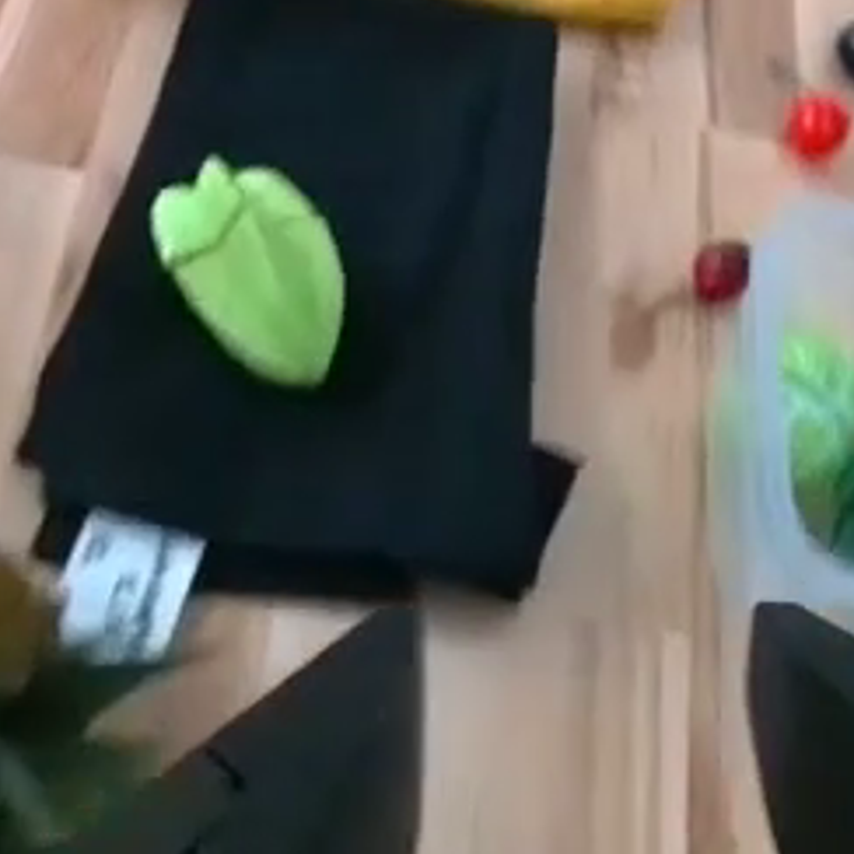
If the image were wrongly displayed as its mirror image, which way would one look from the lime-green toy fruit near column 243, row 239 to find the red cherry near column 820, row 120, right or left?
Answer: Left.
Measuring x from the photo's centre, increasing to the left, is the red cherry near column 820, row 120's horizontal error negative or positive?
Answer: Negative.
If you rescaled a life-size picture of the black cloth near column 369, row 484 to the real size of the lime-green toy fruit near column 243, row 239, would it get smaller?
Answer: Yes.
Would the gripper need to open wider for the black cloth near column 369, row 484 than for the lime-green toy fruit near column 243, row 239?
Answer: Yes.
